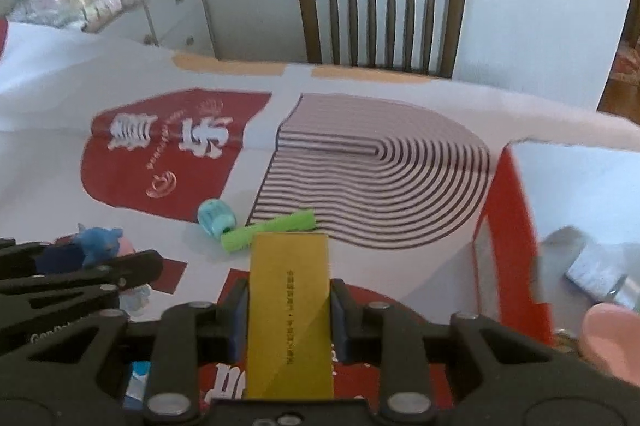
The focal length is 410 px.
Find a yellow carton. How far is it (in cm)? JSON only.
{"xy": [288, 312], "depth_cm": 12.5}
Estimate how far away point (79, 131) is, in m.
0.496
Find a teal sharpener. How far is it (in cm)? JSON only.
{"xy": [215, 220], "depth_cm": 34.8}
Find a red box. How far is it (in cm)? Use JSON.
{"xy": [511, 235], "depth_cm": 23.2}
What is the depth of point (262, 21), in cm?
118.5
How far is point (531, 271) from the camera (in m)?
0.194
